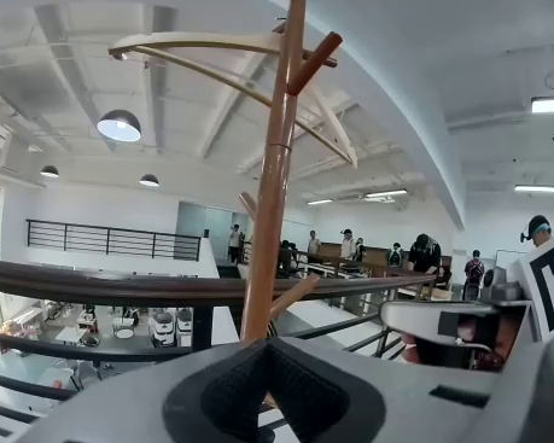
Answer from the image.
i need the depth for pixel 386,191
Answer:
Approximately 4.90m
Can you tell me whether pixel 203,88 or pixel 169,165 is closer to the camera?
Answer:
Pixel 203,88
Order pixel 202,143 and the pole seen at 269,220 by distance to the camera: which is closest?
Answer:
The pole seen at 269,220
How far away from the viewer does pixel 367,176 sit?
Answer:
Approximately 5.20m
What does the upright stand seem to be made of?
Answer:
It seems to be made of wood.
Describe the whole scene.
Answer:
A wide, distorted view shows a bright indoor space with white walls, a white ceiling and hanging lamps. A brown wooden stand with branching pegs rises in the foreground, with a pale curved piece near its top. Behind it are dark railings, several people standing in the background, and a lower floor with tables on the left.
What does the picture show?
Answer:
It shows a brown wooden stand with pegs close to the camera, in a large white room with railings and people in the background.
